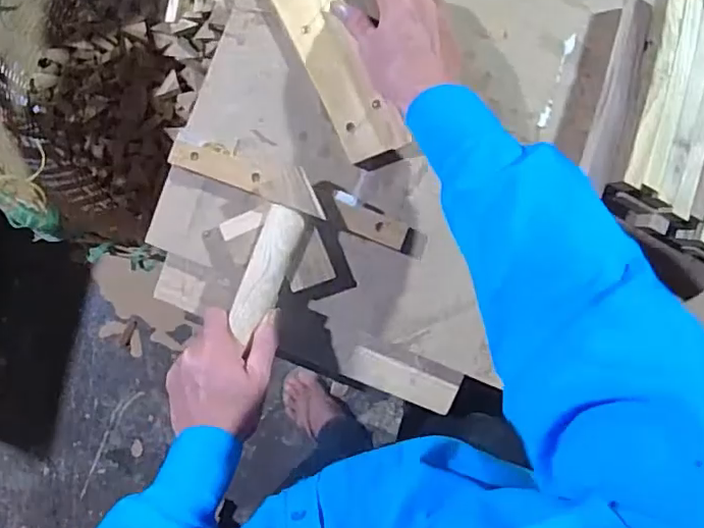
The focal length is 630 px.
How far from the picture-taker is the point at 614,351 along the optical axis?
33.7cm

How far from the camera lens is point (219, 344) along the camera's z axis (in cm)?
57.7

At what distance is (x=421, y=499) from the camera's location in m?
0.373

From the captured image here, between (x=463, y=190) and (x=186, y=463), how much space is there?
0.327 m

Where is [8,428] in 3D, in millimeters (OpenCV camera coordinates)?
(-901, 428, 1445)

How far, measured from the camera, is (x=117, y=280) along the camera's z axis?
1447mm

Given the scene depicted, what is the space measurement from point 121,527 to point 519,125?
1.728ft

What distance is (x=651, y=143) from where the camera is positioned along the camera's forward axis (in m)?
0.547

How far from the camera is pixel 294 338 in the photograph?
2.129 feet

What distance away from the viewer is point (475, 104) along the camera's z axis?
0.507m

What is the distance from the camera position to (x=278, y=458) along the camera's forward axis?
1.441m

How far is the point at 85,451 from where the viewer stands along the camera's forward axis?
4.825 feet

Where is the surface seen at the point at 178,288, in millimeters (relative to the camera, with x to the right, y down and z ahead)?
(-180, 25, 636)

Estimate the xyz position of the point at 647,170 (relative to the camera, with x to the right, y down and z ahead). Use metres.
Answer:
(0.283, -0.093, 0.546)
